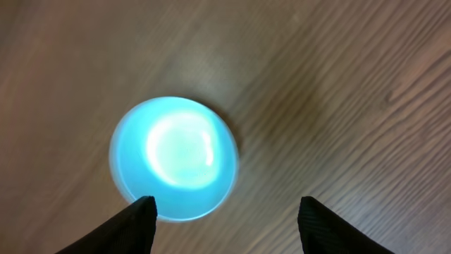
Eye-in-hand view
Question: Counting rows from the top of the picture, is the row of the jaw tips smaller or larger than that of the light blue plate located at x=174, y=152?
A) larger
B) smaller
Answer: A)

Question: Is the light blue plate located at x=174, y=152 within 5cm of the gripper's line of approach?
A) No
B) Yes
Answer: A)

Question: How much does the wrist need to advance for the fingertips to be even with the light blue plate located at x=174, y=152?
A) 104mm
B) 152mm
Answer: B)

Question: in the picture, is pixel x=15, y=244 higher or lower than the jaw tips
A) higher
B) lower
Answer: B)

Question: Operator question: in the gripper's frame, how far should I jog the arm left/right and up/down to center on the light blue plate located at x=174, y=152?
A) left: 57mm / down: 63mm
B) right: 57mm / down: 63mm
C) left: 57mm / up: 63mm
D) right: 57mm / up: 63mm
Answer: A)

